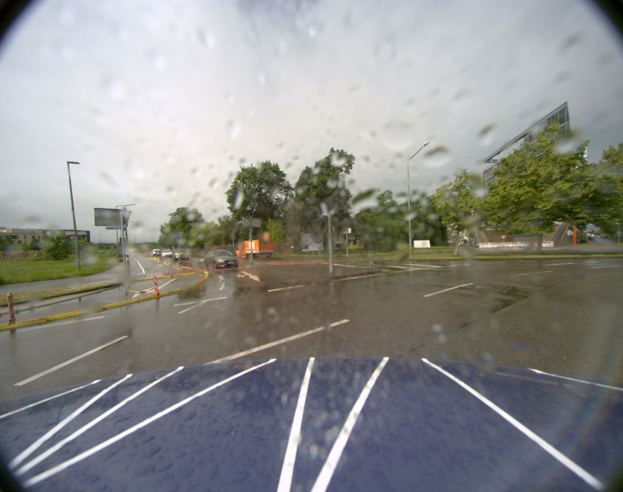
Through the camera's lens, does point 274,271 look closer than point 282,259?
Yes

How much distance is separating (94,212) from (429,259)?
27185 mm

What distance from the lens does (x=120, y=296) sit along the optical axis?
8.80 metres

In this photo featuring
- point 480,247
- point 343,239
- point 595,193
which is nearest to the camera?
point 595,193

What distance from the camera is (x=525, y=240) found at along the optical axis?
43110 mm

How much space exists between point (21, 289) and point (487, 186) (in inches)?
1573

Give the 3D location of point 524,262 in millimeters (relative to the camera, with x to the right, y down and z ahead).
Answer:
(17099, 1173, 17690)

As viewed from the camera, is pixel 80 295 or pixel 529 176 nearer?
pixel 80 295

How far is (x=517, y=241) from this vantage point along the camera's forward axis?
43.6m

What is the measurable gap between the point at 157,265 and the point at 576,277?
3346 cm

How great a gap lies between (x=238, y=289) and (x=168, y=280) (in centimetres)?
681

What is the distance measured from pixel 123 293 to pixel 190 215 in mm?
59641

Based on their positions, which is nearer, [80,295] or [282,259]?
[80,295]

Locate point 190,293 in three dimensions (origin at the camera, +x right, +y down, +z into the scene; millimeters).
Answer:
(-4862, 1799, 8711)

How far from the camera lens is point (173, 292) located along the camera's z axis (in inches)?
357

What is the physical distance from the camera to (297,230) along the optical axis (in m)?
32.3

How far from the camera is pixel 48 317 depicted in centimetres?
633

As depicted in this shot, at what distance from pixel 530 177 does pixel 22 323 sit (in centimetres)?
3351

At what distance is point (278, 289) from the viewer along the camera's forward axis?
28.8ft

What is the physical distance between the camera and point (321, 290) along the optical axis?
27.6 ft

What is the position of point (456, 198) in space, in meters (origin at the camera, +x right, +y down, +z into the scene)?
(14.11, -4.93, 21.54)

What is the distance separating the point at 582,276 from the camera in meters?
9.14

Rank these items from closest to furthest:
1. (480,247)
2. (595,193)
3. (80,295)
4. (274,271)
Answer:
(80,295)
(274,271)
(595,193)
(480,247)
